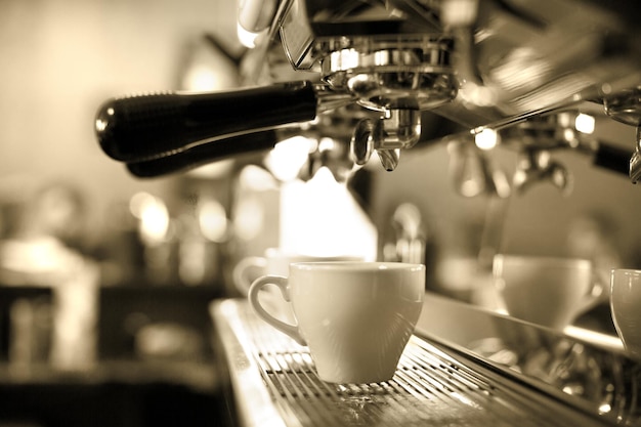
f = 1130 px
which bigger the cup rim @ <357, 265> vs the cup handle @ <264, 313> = the cup rim
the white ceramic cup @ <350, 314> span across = 9 centimetres
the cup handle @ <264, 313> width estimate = 2 centimetres
